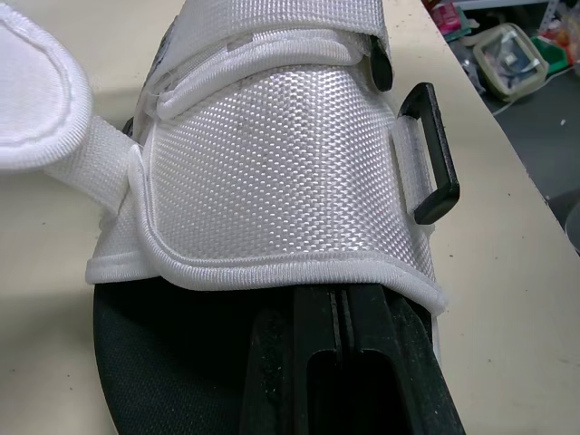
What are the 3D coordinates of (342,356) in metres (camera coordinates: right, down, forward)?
(0.009, 0.023, 0.060)

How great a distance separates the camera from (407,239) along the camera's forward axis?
0.086 m

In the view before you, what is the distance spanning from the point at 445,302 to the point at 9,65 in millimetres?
119

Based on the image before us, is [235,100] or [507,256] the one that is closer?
[235,100]

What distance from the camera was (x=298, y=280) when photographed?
67 mm

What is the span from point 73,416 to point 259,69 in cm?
10.3

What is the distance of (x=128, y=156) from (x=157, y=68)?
30 millimetres

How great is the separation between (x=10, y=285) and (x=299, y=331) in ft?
0.394

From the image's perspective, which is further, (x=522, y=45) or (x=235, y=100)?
(x=522, y=45)

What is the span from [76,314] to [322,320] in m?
0.092

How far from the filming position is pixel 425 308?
8.8 cm

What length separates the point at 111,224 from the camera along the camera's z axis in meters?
0.099

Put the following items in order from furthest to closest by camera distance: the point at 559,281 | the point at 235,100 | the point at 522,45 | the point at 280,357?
1. the point at 522,45
2. the point at 559,281
3. the point at 235,100
4. the point at 280,357

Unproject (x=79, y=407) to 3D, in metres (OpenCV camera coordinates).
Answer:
(-0.058, 0.051, 0.097)

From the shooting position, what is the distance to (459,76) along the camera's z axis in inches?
7.64

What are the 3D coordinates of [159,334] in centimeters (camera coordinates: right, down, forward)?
(-3.7, 3.2, 10.0)

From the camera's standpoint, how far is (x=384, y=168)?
0.091 m

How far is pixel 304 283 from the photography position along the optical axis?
2.67 inches

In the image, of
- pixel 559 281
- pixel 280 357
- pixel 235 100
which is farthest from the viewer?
pixel 559 281

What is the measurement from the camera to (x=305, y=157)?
80 millimetres

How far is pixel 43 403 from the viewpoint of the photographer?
98 mm

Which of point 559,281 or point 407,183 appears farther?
point 559,281

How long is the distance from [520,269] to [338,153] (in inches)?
3.20
